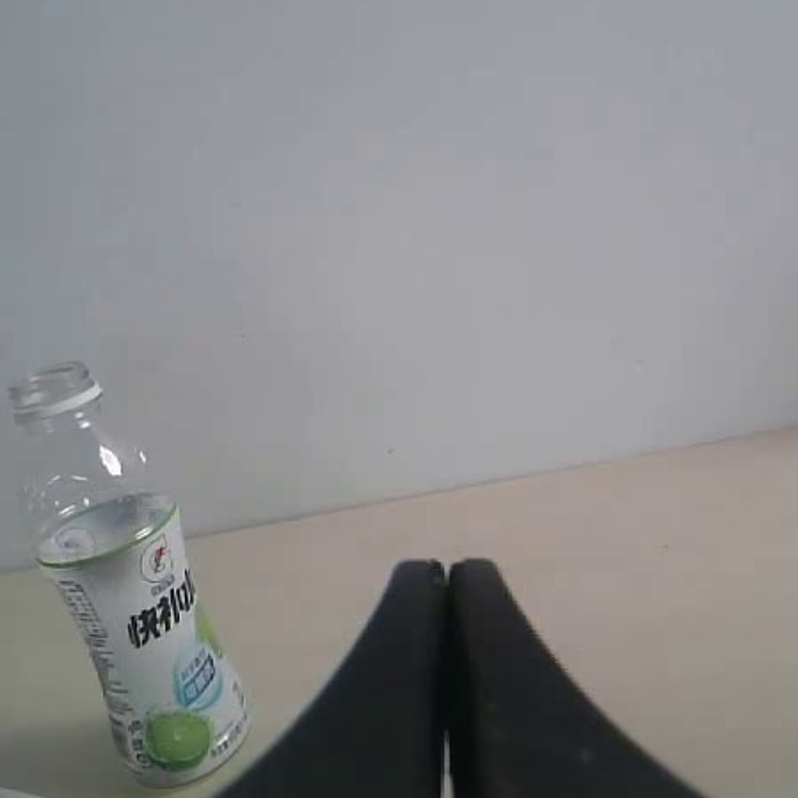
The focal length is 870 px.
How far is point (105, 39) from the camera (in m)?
0.631
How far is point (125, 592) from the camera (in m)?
0.433
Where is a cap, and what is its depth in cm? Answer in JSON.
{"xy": [55, 390], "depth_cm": 42.7}
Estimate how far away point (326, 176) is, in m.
0.660
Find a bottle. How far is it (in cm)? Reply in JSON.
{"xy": [107, 532], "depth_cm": 42.8}
